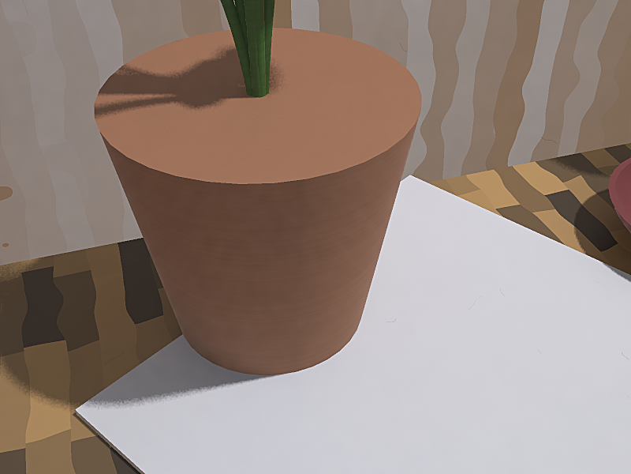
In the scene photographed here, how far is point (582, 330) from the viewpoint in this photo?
0.315m

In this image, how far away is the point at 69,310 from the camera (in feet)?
1.080

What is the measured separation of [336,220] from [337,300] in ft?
0.145

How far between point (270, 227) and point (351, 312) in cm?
7.1

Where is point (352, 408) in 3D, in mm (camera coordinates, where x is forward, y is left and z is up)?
(284, -14, -64)

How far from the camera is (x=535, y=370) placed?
29.8 centimetres

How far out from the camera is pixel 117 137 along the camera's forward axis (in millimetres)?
242

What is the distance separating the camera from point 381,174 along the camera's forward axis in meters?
0.242

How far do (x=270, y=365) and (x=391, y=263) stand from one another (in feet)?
0.283

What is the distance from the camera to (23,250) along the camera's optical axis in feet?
1.734

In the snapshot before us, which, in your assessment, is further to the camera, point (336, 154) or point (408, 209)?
point (408, 209)

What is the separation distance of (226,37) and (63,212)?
0.267 m

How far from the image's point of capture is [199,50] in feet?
0.957

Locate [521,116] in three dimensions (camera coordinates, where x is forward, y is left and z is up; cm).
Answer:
(60.0, -16.3, 9.5)

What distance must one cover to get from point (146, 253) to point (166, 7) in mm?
177

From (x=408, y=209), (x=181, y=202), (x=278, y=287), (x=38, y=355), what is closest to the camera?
(x=181, y=202)

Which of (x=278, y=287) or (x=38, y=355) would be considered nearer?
(x=278, y=287)

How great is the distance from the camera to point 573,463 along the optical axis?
0.869 ft

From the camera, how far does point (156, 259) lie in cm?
27.3

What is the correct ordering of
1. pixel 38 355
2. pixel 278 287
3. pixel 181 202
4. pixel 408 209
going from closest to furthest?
pixel 181 202 < pixel 278 287 < pixel 38 355 < pixel 408 209

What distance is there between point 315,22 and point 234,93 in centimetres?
25.1

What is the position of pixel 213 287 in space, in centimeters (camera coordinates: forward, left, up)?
(26.1, 3.5, -1.7)
